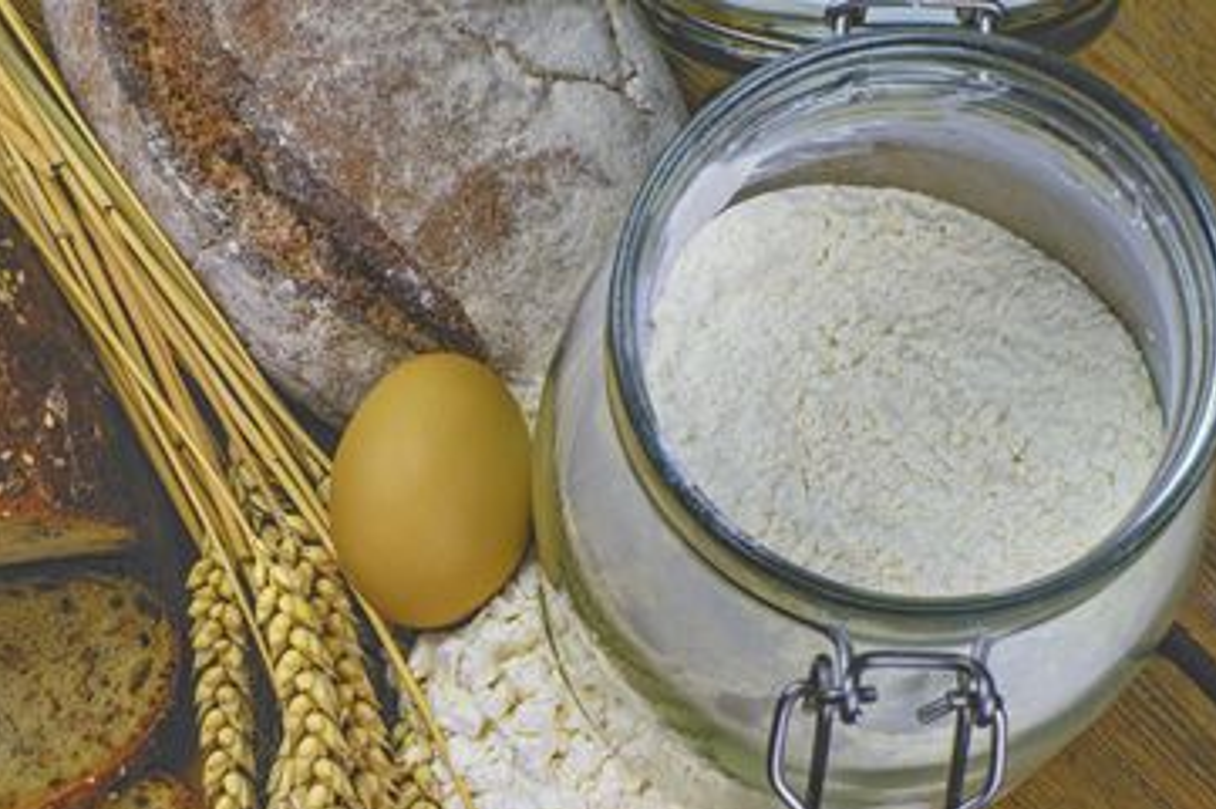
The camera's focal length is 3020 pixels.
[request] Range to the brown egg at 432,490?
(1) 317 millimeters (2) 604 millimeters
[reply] 2
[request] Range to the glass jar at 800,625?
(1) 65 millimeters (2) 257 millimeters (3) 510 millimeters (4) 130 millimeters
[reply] 3
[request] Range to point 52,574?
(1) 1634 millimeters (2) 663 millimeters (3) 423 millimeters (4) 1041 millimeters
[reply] 2
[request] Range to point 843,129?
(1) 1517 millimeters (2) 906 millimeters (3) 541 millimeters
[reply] 3
